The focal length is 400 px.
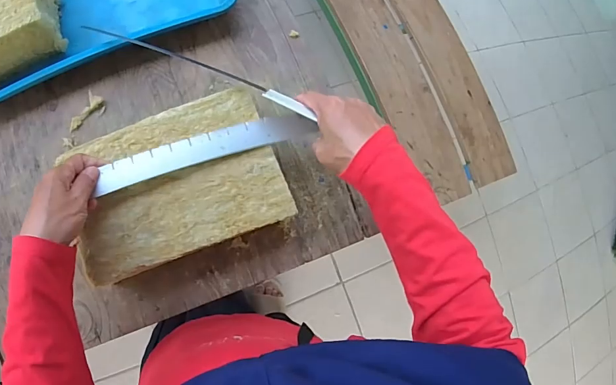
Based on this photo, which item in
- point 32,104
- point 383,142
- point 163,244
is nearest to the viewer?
point 383,142

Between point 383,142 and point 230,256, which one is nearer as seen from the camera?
point 383,142

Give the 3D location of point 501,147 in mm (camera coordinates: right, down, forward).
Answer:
(480, -126, 916)

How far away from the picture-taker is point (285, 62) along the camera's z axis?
512mm

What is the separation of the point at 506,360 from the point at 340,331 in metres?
0.986

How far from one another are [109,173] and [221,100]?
0.139 metres

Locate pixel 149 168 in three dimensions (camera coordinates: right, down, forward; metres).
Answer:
(-0.152, -0.026, 0.371)

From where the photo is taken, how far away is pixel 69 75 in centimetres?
45.3

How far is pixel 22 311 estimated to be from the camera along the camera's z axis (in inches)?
9.65

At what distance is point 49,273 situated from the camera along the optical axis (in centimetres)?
26.7

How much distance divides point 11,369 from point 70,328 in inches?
2.62

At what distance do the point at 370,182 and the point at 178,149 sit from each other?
0.188 m

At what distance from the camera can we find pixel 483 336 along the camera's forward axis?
308 millimetres

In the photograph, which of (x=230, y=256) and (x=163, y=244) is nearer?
(x=163, y=244)

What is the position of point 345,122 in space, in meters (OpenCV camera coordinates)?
(0.034, -0.064, 0.365)

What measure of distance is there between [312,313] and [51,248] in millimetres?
1021

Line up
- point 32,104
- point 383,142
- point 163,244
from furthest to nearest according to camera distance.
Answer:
point 32,104
point 163,244
point 383,142

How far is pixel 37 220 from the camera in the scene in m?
0.275

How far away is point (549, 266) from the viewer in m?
1.447

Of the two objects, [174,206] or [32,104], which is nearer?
[174,206]

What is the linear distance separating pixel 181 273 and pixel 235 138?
17.4cm

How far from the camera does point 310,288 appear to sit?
122.1cm

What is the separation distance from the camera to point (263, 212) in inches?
16.05
